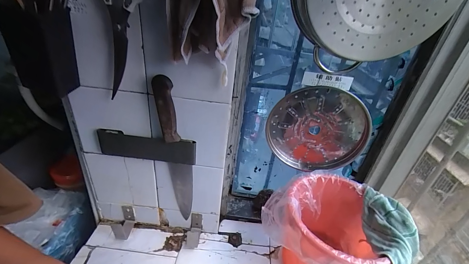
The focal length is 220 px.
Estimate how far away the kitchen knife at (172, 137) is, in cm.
46.6
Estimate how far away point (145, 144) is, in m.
0.456
